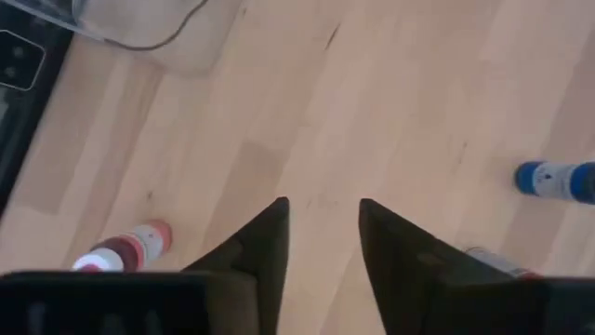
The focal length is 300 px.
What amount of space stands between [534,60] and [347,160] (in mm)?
213

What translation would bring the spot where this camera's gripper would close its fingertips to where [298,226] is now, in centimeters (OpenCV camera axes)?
(-0.9, 4.1, 18.8)

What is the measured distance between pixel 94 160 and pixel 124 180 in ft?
0.115

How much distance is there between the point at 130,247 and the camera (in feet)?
0.730

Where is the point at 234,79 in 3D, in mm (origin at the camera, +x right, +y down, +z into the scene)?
(-61, -84, 295)

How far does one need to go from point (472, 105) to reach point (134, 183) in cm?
34.4

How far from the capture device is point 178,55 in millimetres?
294

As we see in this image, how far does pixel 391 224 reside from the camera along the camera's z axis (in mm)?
86

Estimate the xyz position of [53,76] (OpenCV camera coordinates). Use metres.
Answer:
(-0.227, -0.083, 0.278)

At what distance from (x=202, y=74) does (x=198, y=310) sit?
291 mm

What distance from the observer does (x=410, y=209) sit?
0.981 feet

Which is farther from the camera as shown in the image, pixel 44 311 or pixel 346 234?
pixel 346 234

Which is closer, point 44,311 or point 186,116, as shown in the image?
point 44,311

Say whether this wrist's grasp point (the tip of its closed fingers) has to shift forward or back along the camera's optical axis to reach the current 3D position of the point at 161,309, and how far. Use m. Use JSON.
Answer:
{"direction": "back", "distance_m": 0.073}

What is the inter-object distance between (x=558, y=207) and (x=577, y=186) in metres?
0.074

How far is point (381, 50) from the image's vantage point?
29.7 cm

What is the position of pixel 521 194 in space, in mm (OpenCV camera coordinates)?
(226, 28, 301)

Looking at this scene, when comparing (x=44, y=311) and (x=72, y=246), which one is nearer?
(x=44, y=311)

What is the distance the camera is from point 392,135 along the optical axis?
0.298 meters

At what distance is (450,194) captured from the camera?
300 mm

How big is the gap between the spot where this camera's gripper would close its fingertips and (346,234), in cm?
19.9

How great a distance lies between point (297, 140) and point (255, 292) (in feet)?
0.791

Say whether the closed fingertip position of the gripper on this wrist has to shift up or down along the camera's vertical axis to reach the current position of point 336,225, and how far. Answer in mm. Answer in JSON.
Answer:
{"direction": "down", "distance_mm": 40}

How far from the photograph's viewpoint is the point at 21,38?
24.6cm

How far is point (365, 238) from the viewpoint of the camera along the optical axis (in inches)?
4.10
